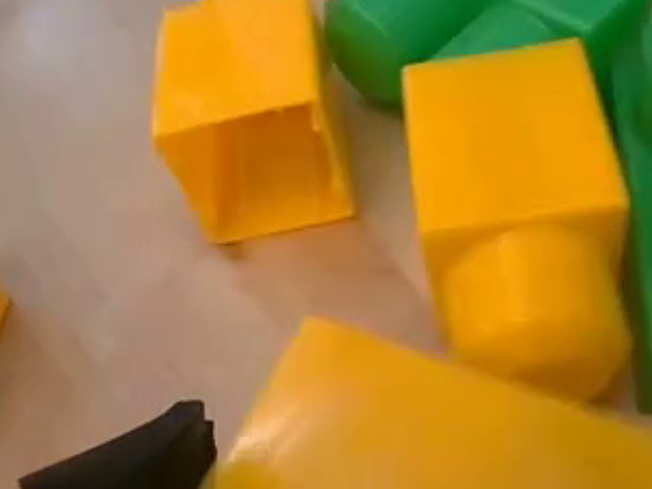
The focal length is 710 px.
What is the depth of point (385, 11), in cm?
13.9
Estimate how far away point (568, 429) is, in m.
0.078
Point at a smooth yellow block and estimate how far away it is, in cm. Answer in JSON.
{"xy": [522, 201], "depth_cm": 10.0}
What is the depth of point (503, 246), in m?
0.099
